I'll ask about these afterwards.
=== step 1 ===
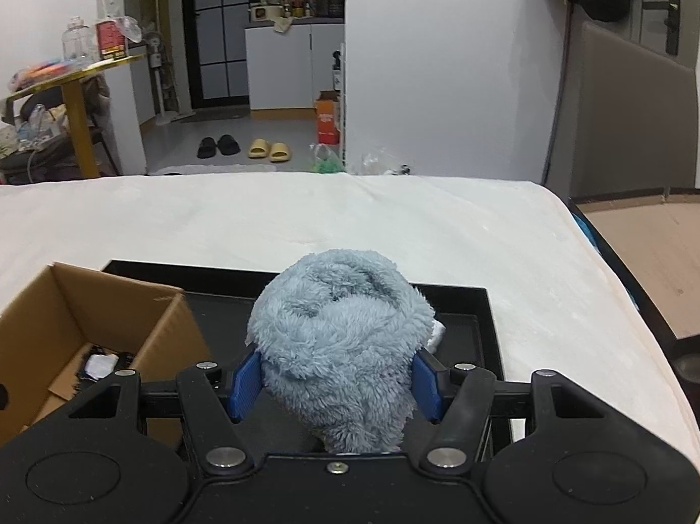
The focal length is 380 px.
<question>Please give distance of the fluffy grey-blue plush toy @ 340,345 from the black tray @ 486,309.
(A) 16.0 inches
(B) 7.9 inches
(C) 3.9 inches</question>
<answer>B</answer>
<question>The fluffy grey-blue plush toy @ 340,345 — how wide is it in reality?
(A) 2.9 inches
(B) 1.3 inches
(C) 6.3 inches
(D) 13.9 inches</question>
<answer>A</answer>
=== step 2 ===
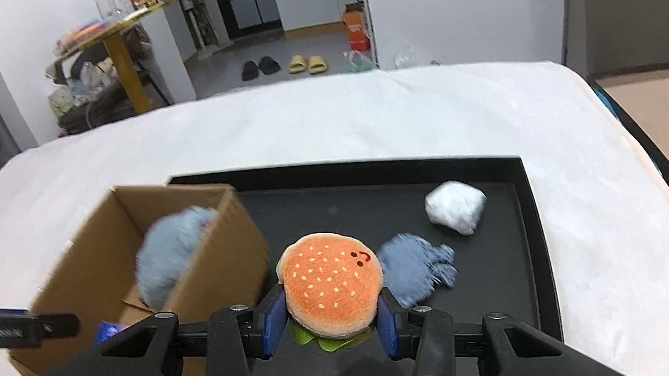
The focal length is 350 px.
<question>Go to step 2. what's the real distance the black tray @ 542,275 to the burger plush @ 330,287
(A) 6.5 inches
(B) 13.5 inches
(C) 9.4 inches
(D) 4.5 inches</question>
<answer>A</answer>
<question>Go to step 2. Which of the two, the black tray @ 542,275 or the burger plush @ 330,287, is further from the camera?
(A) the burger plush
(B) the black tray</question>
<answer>B</answer>
